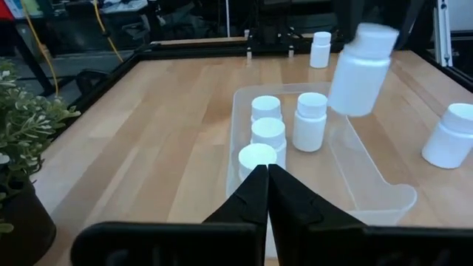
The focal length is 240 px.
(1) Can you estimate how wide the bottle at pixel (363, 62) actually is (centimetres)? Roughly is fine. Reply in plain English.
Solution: Roughly 4 centimetres.
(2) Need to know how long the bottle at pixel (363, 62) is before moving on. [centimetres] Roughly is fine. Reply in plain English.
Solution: Around 7 centimetres long.
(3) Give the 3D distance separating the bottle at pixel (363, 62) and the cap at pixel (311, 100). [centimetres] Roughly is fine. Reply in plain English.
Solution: ~11 centimetres
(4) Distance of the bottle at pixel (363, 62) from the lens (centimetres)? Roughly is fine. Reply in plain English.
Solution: That's 19 centimetres.
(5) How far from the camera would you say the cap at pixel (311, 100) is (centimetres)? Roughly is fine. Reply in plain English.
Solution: I'd estimate 30 centimetres.
